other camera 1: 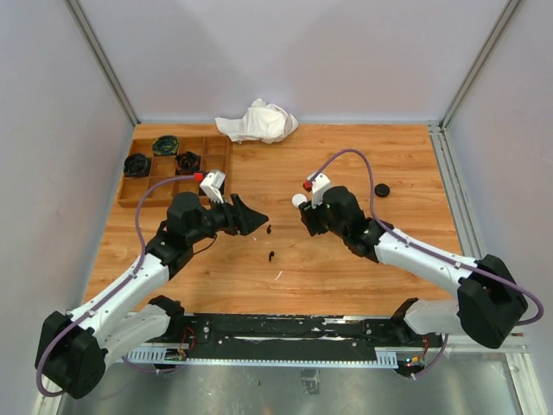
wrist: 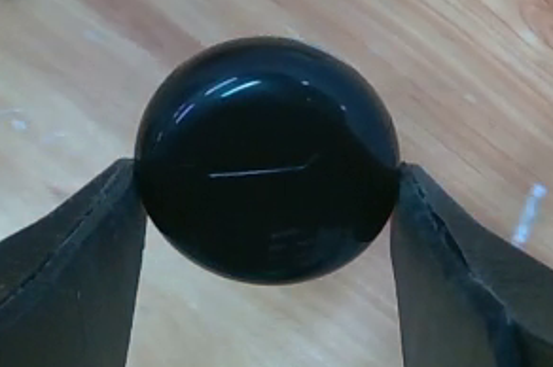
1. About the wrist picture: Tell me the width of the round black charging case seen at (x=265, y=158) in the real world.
Roughly 4.7 cm.
